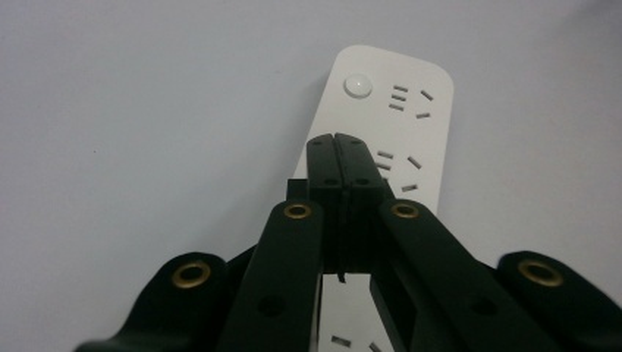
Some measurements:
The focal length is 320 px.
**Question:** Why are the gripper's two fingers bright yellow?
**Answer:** The gripper's fingers aren't bright yellow; they are very dark, close to black.

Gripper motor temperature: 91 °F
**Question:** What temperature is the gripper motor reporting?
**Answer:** 91 °F

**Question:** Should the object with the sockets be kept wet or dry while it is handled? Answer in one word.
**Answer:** Dry

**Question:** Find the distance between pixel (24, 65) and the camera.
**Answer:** About 20.7 cm.

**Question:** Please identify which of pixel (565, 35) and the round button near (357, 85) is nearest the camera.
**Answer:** The round button near (357, 85).

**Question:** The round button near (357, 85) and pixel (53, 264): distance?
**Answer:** About 17.9 cm.

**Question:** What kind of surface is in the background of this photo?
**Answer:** It is a plain, pale grey surface with no pattern.

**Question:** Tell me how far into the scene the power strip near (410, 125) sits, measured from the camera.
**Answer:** About 16.4 cm.

